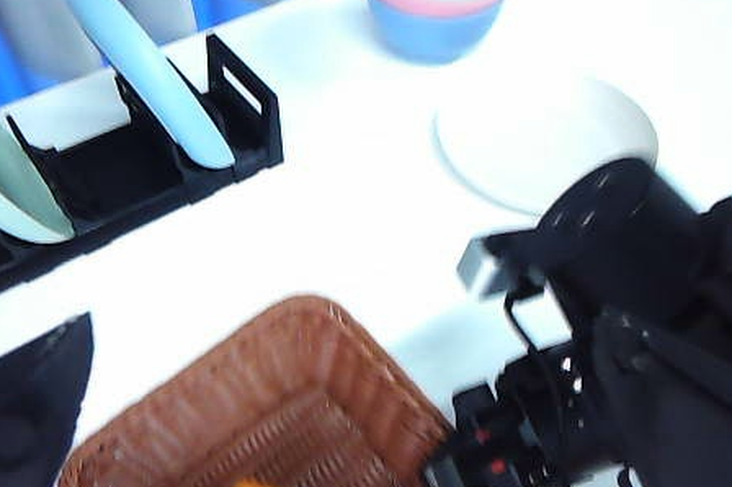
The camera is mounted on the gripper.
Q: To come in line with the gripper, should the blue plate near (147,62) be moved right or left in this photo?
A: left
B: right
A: B: right
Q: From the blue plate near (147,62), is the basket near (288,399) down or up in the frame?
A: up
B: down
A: B: down
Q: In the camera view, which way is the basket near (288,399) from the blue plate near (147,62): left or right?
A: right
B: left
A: A: right
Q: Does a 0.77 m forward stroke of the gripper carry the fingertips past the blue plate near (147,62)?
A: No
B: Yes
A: B: Yes
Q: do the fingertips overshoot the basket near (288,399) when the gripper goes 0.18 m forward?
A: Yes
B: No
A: B: No
